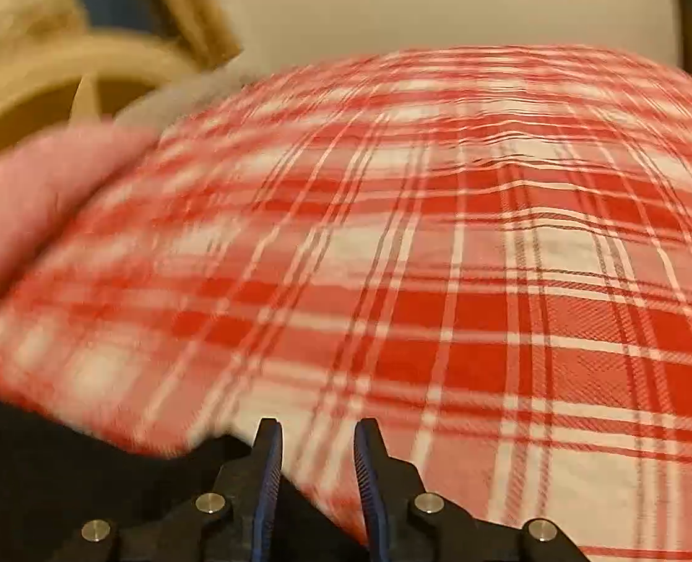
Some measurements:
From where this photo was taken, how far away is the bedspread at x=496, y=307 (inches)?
It's roughly 8.6 inches from the lens.
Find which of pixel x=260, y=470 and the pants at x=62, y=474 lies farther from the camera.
Farther: the pants at x=62, y=474
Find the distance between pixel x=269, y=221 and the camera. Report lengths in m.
0.360 metres.
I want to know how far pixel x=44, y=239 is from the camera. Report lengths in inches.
That's 19.8 inches.
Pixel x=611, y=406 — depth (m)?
Roughly 0.148 metres from the viewpoint.
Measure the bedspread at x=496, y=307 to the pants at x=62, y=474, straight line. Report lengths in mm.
It's about 279 millimetres.
